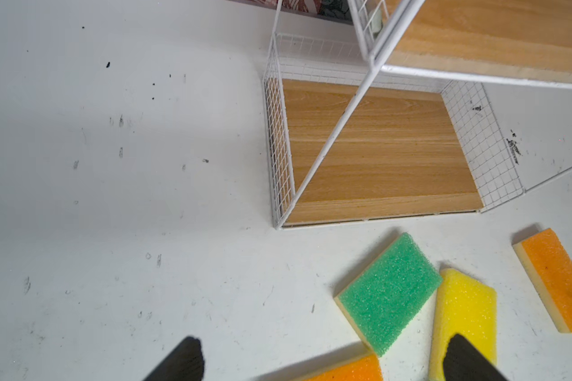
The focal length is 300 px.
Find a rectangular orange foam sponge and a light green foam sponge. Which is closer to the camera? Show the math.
Rectangular orange foam sponge: at (564, 293), depth ≈ 40.7 cm
Light green foam sponge: at (384, 297), depth ≈ 32.7 cm
Comparison: 32.7 < 40.7
Closer: light green foam sponge
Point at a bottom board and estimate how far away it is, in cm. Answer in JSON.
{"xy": [393, 169], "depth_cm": 40.8}
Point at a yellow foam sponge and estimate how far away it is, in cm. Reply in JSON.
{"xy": [465, 312], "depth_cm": 34.9}
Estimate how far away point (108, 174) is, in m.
0.311
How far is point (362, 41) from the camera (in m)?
0.146
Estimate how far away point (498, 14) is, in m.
0.176
